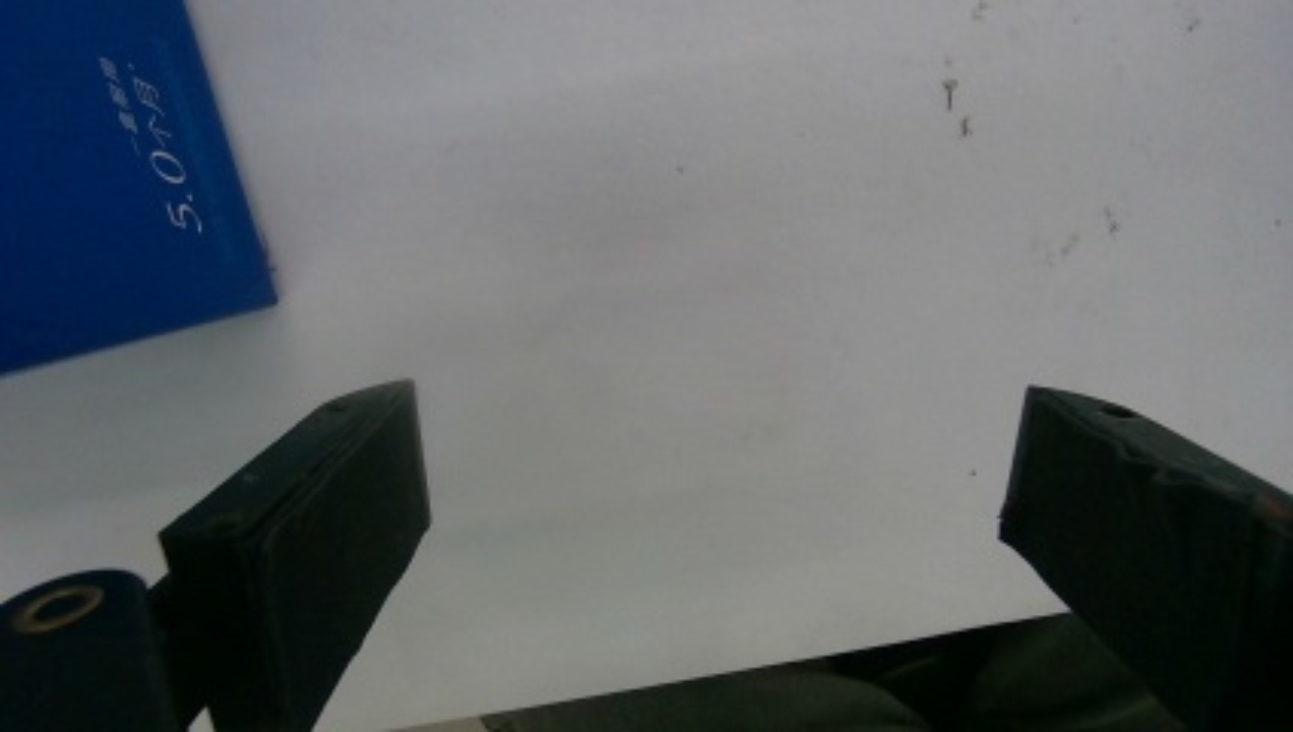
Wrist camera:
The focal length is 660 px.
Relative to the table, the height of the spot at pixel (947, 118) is 0.0 centimeters.
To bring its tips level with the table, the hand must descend 7.2 centimeters.
